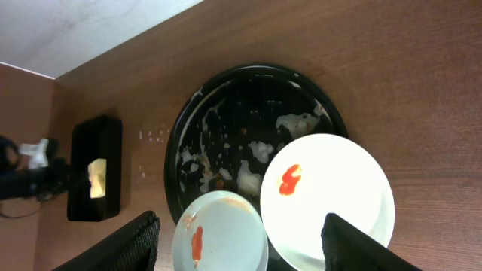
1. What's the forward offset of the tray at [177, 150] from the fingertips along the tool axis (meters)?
roughly 0.390 meters
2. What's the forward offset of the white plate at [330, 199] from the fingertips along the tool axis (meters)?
roughly 0.202 meters
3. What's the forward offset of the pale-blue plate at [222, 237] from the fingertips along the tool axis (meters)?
roughly 0.241 meters
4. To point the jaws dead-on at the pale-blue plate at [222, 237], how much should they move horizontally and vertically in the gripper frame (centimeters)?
3.0 centimeters to the left, then 26.9 centimeters down
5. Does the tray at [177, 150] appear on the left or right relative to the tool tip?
left
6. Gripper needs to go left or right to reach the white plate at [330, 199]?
right
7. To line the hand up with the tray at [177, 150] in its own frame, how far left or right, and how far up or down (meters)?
0.135 meters to the left, then 0.178 meters down
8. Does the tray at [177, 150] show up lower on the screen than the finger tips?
no
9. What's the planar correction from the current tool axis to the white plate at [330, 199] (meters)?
0.128 meters to the right, then 0.153 meters down
